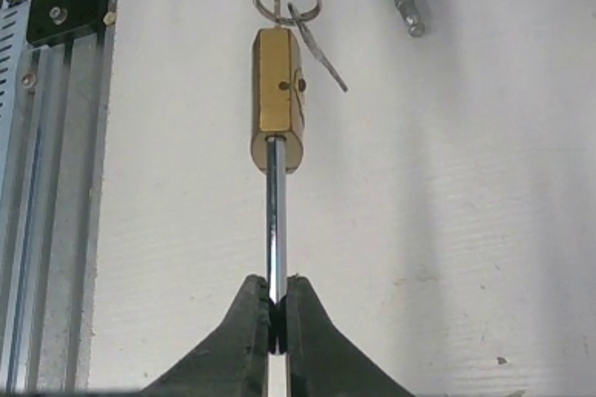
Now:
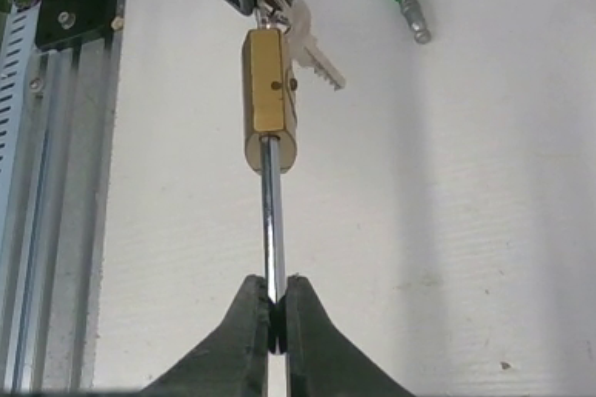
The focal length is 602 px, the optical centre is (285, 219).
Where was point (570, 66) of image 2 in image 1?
[565, 60]
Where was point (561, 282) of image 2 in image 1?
[557, 276]
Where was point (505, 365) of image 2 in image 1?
[502, 360]
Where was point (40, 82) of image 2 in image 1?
[32, 78]
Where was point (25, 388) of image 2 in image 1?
[20, 387]
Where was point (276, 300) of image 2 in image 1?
on the gripper
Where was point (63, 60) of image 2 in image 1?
[56, 56]
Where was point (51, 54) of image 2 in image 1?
[43, 50]
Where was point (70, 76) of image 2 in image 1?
[62, 72]
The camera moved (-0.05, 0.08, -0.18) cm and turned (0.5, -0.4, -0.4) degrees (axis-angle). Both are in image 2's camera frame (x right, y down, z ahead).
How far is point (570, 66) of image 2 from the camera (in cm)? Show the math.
In image 1: (565, 60)
Lens distortion: small
With the camera's turn undone = (565, 60) rotated by (-0.5, 0.4, 0.4) degrees = (571, 67)
Shift in x = 571 - 570 = 1 px, too small to triangulate
Estimated depth: about 30.9 cm
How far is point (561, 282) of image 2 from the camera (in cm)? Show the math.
In image 1: (557, 276)
Lens distortion: small
With the camera's turn undone = (557, 276) rotated by (-0.5, 0.4, 0.4) degrees = (562, 283)
Shift in x = 562 - 561 = 1 px, too small to triangulate
Estimated depth: about 27.7 cm
